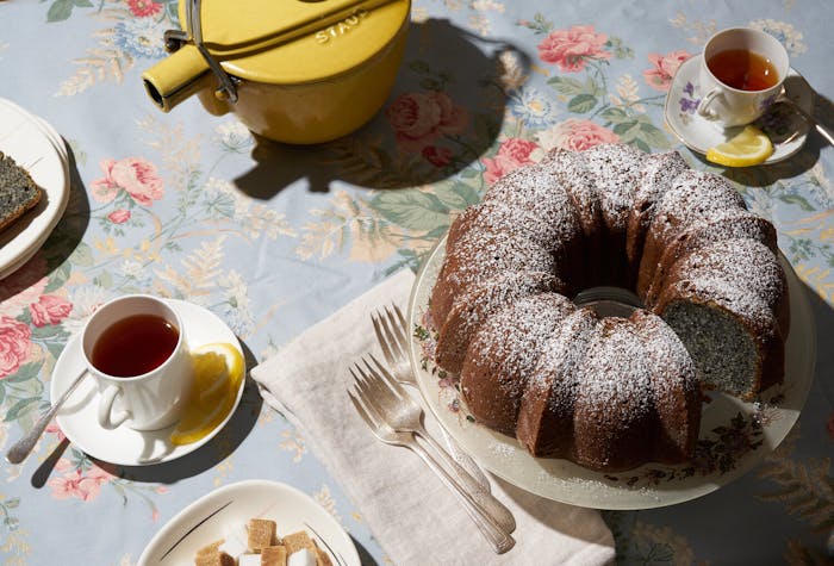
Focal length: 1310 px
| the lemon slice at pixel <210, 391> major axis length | 7.7 centimeters. |
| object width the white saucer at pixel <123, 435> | 13.6 centimeters. |
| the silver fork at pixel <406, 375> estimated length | 18.4 centimeters. |
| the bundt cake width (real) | 23.4 centimeters. |
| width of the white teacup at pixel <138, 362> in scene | 6.9 centimeters. |
